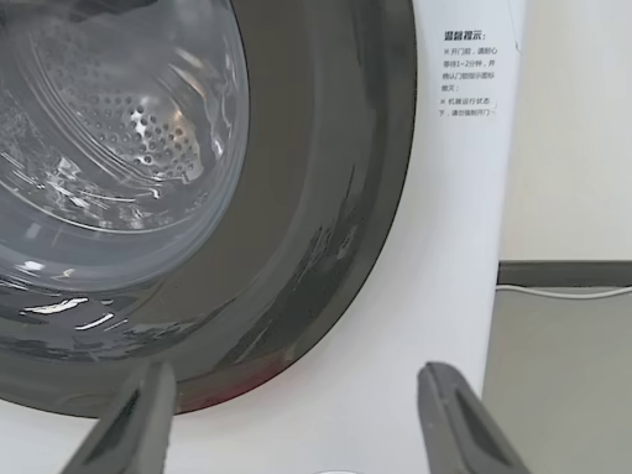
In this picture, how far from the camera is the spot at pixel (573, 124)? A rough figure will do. 96 cm
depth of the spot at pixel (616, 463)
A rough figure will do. 70 cm
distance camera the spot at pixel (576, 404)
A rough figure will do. 80 cm
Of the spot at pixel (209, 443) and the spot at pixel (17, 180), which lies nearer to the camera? the spot at pixel (17, 180)
